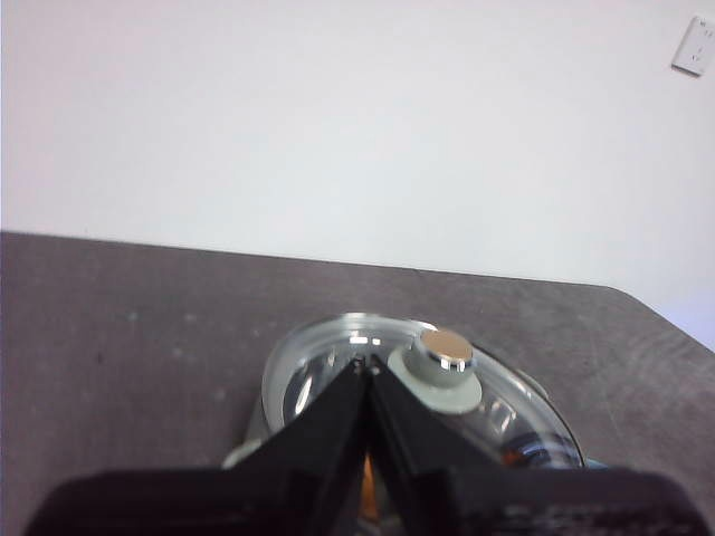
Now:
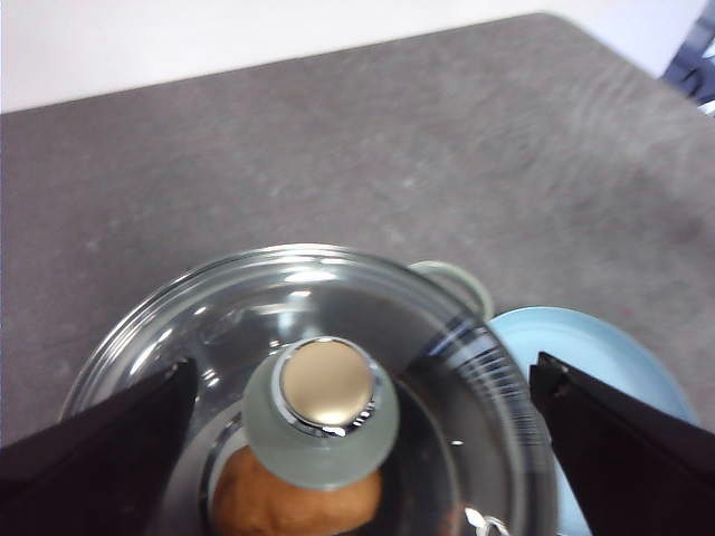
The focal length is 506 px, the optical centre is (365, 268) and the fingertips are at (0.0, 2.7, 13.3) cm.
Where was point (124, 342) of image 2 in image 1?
[298, 344]
